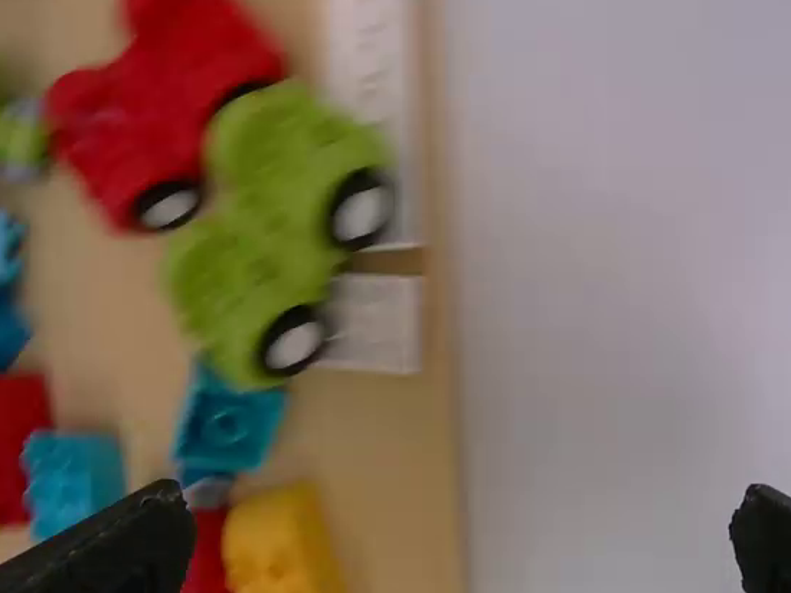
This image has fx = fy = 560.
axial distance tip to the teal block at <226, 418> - 95mm
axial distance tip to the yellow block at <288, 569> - 66mm
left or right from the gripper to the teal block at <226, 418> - left
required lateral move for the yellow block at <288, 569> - left
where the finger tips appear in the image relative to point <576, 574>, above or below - above
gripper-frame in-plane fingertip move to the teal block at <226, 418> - 84mm to the left / 52mm down
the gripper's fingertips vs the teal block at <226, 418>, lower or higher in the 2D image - lower
